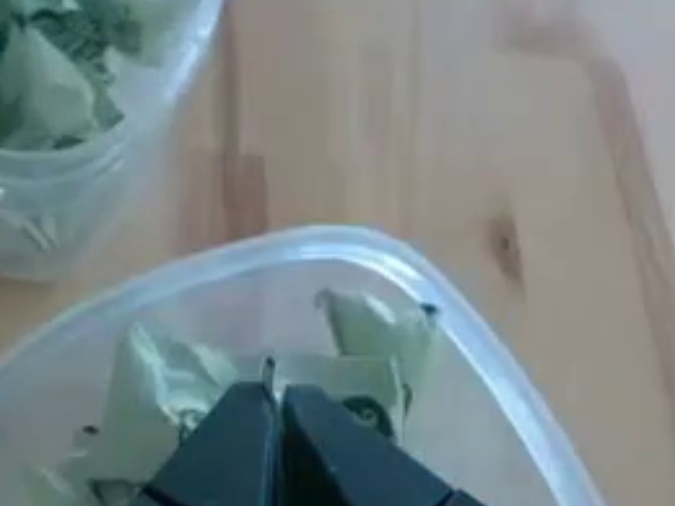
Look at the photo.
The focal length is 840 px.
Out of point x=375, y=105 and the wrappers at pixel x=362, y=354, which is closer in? The wrappers at pixel x=362, y=354.
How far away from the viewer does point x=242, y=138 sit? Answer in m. Approx. 0.215m.
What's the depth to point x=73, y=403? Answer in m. Approx. 0.120m.
